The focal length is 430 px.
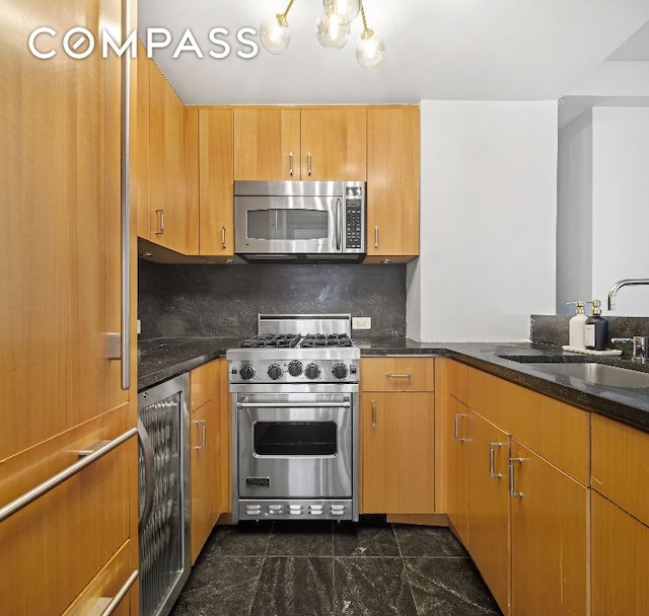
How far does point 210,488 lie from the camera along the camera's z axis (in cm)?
207

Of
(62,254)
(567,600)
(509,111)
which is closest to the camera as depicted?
(62,254)

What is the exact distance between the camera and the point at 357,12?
4.51ft

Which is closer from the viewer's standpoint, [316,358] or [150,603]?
[150,603]

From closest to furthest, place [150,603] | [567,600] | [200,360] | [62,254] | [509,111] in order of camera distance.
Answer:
1. [62,254]
2. [567,600]
3. [150,603]
4. [200,360]
5. [509,111]

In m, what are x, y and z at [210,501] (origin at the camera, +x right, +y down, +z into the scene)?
(-0.54, 0.92, 2.06)

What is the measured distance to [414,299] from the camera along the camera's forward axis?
2742 millimetres

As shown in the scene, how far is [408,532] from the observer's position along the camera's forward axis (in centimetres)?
223

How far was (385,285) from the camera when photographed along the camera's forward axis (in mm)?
2945

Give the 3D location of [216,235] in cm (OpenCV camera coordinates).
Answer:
(-65, -44, 260)

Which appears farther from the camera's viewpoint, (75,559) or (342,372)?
(342,372)

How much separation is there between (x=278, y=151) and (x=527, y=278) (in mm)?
1672

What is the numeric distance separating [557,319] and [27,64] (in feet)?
8.18

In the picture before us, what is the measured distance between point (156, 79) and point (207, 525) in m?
2.10

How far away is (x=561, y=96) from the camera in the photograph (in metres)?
2.57

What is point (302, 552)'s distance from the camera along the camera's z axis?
203 centimetres

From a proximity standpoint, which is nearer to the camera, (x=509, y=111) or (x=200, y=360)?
(x=200, y=360)

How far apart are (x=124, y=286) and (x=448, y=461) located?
6.12 feet

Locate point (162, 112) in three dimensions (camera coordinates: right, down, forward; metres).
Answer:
(-0.80, -0.96, 2.14)

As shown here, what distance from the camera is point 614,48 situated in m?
2.02

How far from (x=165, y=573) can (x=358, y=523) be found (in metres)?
1.08

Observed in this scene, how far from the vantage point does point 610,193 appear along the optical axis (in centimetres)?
297

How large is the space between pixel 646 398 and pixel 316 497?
171 centimetres
